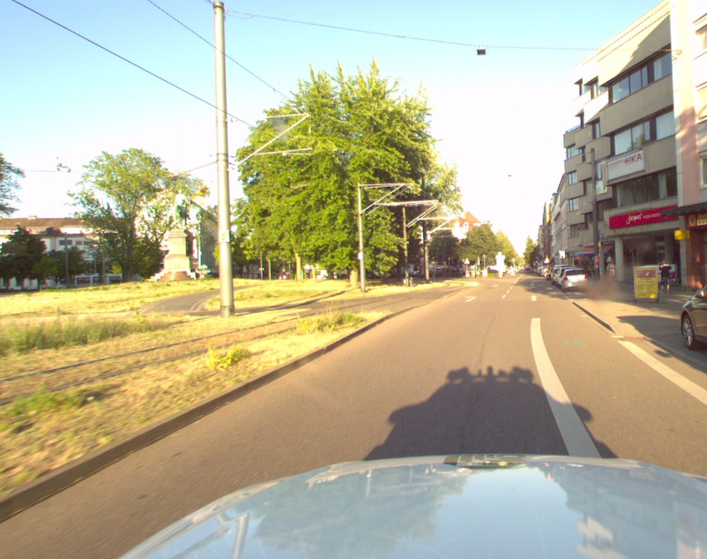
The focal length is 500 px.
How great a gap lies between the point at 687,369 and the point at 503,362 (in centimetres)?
278

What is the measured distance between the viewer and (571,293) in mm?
27706

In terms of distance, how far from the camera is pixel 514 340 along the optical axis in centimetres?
1030

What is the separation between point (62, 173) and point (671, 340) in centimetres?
2119

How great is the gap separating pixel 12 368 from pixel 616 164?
3564 cm

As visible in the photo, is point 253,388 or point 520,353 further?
point 520,353

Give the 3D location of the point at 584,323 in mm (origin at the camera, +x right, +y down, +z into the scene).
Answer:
(6168, 1198, 12443)

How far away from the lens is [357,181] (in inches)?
1364

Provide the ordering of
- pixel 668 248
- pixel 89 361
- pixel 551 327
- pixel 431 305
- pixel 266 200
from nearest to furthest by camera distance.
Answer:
pixel 89 361 < pixel 551 327 < pixel 431 305 < pixel 668 248 < pixel 266 200

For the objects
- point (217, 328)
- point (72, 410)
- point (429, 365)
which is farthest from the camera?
point (217, 328)

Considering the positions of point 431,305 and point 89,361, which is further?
point 431,305

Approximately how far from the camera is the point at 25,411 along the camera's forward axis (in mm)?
6428

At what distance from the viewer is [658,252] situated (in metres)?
37.4

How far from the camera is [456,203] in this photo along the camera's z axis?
72.4m

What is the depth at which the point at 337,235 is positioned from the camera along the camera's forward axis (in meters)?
36.7

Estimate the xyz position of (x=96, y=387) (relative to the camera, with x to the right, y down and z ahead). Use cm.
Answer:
(-328, 142, 792)

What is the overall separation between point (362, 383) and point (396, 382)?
471mm

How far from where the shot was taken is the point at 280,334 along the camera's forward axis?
13.2m

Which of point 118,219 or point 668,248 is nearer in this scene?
point 668,248

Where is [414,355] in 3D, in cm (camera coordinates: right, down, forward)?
(116, 134, 911)

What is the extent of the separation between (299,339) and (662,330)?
26.1ft

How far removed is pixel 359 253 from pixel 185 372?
25409 millimetres

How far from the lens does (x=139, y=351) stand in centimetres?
1187
